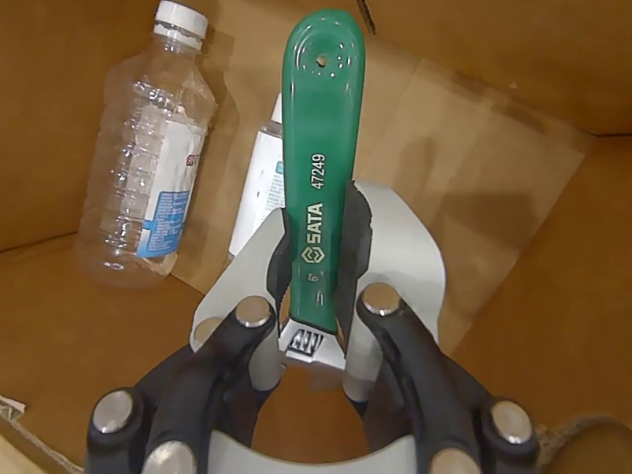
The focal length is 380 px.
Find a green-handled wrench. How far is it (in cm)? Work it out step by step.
Position in the image: (320, 128)
Endpoints: (283, 167), (352, 173)
Apparent size = √((352 − 283)² + (173 − 167)²) = 69 px
Actual size ≈ 2.0 cm
Distance = focal length × actual size / apparent size = 380 × 2.0 / 69 = 11.0 cm
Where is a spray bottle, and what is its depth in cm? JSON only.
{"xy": [256, 168], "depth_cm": 23.3}
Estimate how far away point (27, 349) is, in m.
0.192
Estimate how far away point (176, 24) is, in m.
0.217
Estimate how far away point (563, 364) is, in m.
0.138
